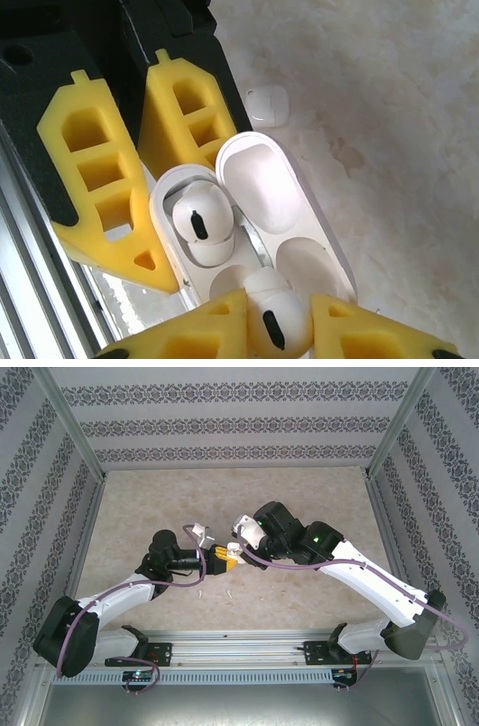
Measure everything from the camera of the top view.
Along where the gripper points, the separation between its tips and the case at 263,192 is 0.016m.
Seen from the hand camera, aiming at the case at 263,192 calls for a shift up.
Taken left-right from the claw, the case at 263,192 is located 0.005m to the left.
